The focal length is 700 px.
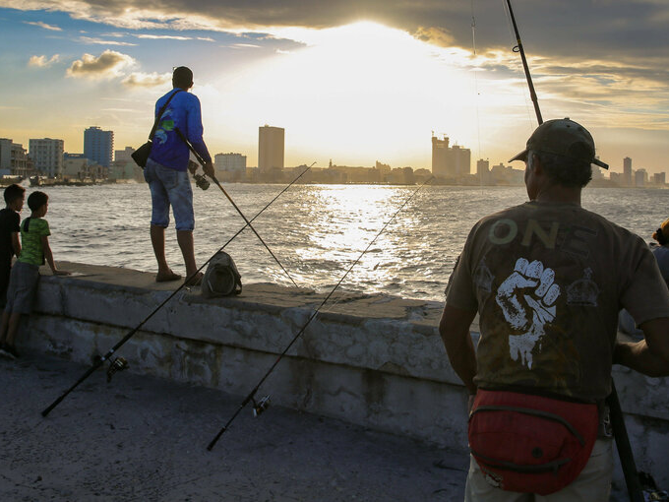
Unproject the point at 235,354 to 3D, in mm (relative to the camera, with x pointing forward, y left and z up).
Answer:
(4582, 647, -681)

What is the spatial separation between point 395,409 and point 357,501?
0.88 metres

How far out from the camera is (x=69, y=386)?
477 cm

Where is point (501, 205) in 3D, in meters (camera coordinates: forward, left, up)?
(72.68, -17.52, 4.80)

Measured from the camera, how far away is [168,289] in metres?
4.96

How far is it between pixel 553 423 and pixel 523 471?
138 mm

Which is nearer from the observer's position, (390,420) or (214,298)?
(390,420)

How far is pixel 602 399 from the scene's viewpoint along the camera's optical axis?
5.86 ft

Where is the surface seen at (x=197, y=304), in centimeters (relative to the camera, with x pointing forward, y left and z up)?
(466, 91, -36)

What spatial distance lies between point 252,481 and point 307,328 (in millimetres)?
1114

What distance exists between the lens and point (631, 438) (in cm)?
323

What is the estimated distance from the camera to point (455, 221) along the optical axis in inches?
1801

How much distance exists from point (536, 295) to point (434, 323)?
2145 mm

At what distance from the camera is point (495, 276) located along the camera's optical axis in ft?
5.95

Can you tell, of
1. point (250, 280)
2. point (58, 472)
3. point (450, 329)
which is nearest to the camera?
point (450, 329)

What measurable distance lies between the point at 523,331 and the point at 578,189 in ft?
1.45

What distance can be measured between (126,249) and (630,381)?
25.0 m

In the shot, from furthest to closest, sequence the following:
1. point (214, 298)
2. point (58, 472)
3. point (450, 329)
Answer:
point (214, 298), point (58, 472), point (450, 329)

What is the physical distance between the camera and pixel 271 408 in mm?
4334

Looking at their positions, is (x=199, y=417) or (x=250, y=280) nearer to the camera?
(x=199, y=417)

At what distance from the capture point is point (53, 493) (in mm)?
3125

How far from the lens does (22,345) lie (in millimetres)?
5767
